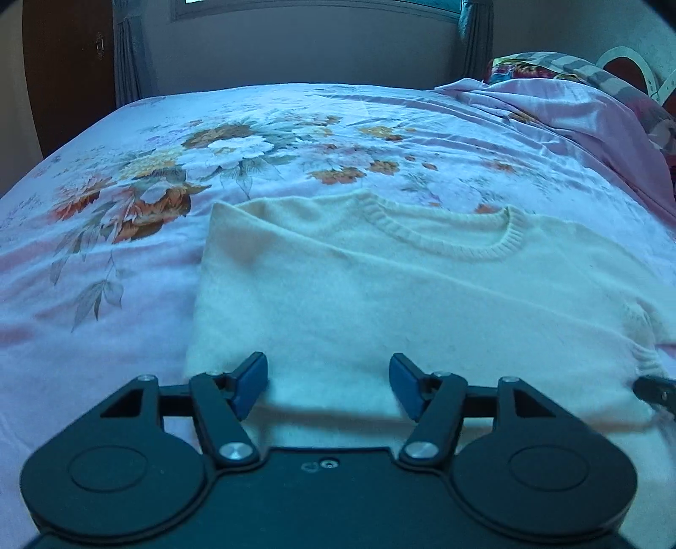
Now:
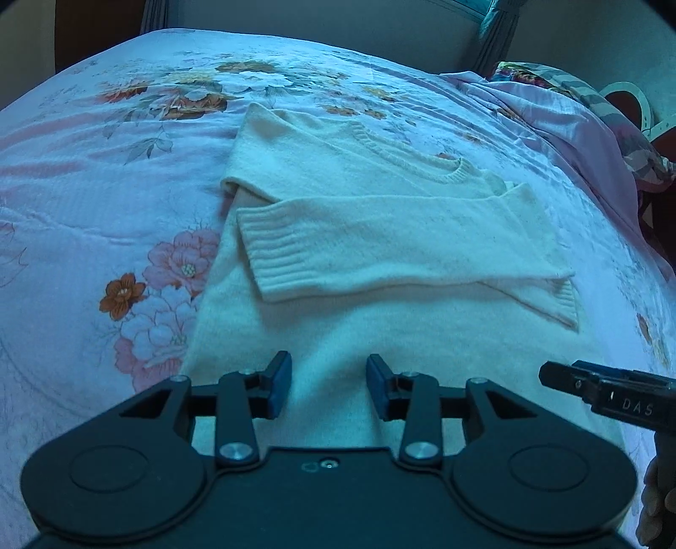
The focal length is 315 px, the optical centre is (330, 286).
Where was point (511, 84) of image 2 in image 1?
[514, 82]
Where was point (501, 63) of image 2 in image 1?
[495, 61]
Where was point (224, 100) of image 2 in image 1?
[187, 196]
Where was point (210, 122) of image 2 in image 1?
[168, 241]
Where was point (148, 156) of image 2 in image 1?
[96, 317]
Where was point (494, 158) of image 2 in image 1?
[535, 187]
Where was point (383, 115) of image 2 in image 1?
[395, 165]
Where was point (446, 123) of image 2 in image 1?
[467, 153]
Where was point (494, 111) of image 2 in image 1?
[506, 118]
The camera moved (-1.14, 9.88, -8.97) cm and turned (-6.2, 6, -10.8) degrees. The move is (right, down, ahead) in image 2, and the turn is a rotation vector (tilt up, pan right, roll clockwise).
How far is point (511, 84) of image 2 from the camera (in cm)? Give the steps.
Same point in image 1: (514, 82)
Lens distortion: too large to triangulate
Estimated depth ≈ 73.7 cm
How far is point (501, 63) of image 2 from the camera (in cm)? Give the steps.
Same point in image 1: (495, 61)
Lens distortion: too large to triangulate
Estimated depth ≈ 82.7 cm
